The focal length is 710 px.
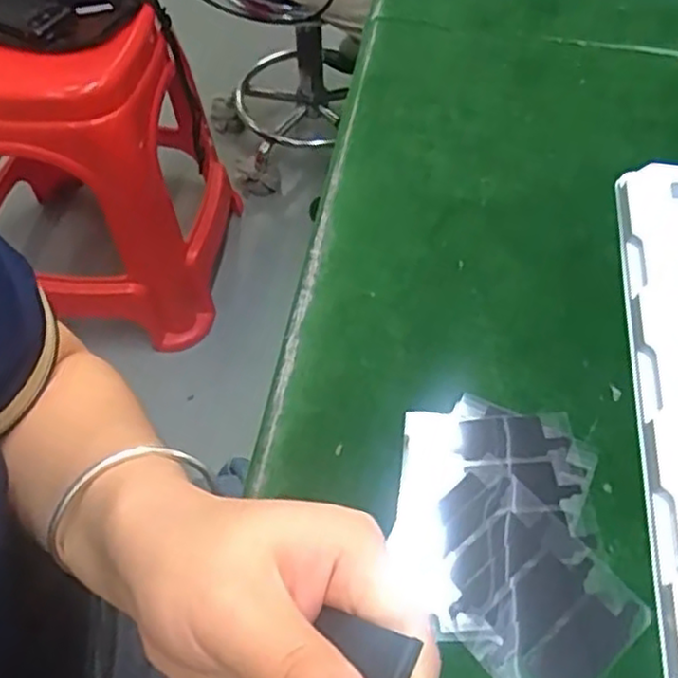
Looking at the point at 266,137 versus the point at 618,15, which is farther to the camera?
the point at 266,137

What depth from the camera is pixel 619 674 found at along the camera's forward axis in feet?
0.866

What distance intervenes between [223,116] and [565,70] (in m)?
1.166

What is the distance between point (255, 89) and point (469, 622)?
1.408 metres

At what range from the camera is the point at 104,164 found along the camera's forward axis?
1062 mm

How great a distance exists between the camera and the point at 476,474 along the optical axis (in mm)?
305

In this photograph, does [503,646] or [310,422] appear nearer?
[503,646]

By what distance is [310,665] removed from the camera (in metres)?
0.175

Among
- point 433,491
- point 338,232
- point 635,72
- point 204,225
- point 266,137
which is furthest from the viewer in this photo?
point 266,137

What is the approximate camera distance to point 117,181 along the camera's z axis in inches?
42.49

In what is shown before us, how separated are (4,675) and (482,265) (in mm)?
285

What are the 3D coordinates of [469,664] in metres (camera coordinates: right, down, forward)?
(0.048, 0.118, 0.265)

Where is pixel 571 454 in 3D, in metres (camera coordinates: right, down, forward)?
(0.101, 0.050, 0.310)

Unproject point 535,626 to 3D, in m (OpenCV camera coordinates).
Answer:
(0.074, 0.108, 0.272)

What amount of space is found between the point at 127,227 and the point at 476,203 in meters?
0.803

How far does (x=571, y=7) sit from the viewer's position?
1.767 ft

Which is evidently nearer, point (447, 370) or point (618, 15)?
point (447, 370)

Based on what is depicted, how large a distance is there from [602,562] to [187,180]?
4.297 ft

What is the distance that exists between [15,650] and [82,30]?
85.8cm

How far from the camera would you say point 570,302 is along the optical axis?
0.360 m

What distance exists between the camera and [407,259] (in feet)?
1.221

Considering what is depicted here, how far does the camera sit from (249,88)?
1.497m

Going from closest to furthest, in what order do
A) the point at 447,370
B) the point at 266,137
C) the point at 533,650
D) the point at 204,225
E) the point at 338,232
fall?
the point at 533,650 → the point at 447,370 → the point at 338,232 → the point at 204,225 → the point at 266,137
